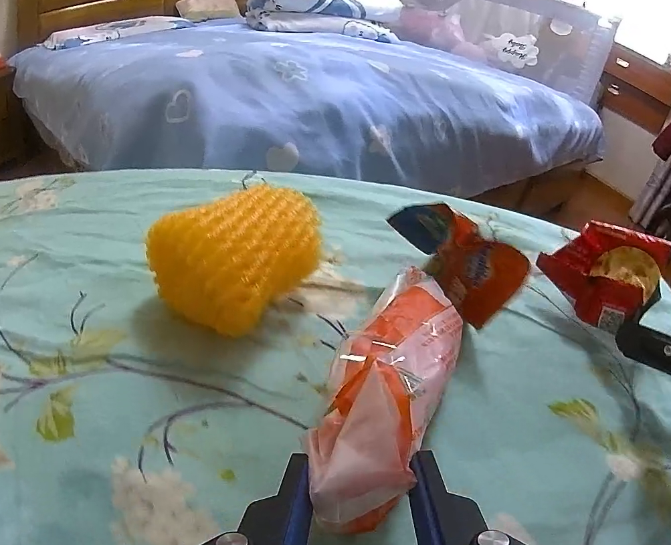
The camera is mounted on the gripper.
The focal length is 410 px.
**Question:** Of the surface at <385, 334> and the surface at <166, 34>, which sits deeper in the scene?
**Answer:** the surface at <166, 34>

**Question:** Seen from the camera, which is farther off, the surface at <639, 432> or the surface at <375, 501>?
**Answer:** the surface at <639, 432>

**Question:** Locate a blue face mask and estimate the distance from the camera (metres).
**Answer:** This image doesn't seem to have a blue face mask in it.

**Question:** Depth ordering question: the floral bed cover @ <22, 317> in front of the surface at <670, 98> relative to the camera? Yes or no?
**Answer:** yes

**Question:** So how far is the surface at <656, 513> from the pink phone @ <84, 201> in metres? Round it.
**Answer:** I can't answer that: there isn't a pink phone in the photo.

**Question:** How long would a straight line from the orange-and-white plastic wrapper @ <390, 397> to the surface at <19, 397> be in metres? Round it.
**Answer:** 0.18 m

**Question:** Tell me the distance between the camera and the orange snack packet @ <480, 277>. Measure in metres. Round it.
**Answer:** 0.20 m

